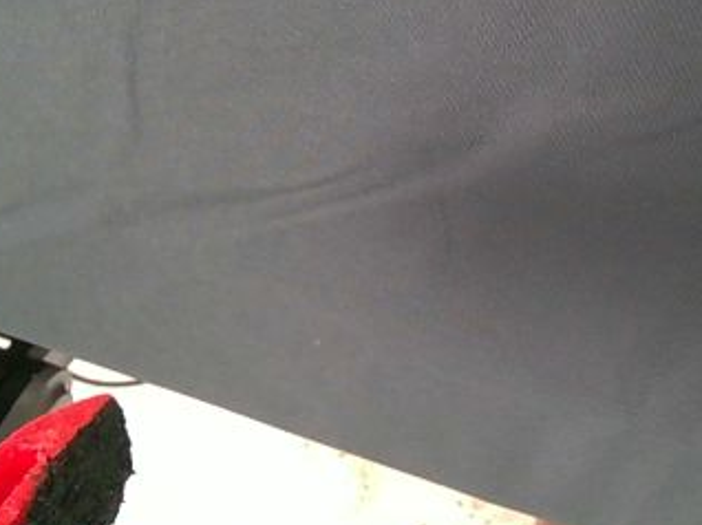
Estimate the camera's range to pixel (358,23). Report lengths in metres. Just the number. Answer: 0.175
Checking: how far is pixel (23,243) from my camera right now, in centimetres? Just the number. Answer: 22.7
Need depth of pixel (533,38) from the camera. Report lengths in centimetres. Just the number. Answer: 16.9
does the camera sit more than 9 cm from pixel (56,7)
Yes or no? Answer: yes
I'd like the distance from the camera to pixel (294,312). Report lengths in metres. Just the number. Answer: 0.225
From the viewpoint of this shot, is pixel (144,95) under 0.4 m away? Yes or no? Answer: yes
